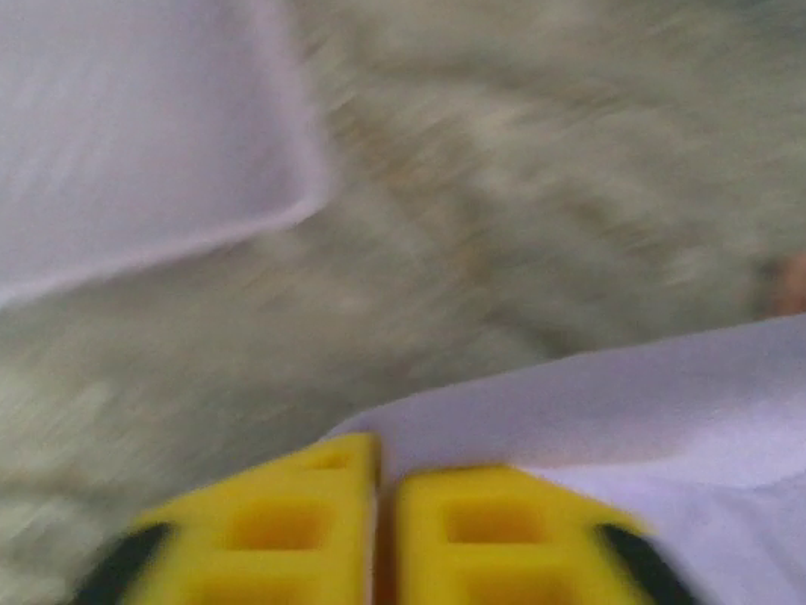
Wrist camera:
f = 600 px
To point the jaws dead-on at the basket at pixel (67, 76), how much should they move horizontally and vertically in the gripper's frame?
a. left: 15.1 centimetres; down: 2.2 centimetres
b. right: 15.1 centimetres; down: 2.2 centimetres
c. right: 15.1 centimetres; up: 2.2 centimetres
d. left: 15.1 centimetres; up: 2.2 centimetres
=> d. left: 15.1 centimetres; up: 2.2 centimetres
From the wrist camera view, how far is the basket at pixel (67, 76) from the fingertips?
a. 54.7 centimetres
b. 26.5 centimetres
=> b. 26.5 centimetres
